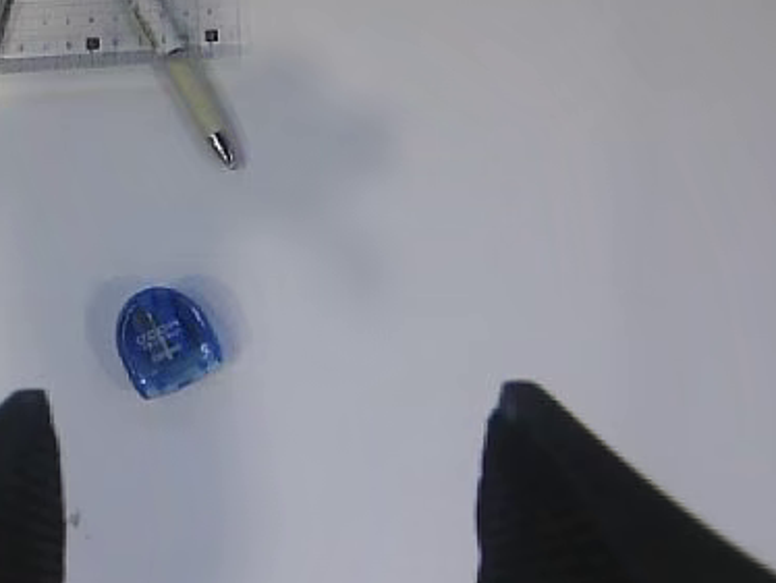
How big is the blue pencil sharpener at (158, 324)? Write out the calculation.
Physical size ≈ 4.0 cm
Opposite edges: (143, 290), (186, 385)
Size in the image = √((186 - 143)² + (385 - 290)²) = 104 px
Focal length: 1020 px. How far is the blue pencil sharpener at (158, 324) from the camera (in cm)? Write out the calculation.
Distance from the camera = focal length · physical size / size in the image = 1020 · 4.0 / 104 = 39.2 cm
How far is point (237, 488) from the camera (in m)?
0.399
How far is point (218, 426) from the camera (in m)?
0.404
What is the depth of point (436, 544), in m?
0.392
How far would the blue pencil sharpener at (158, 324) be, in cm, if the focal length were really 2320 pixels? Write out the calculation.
Distance from the camera = focal length · physical size / size in the image = 2320 · 4.0 / 104 = 89.2 cm
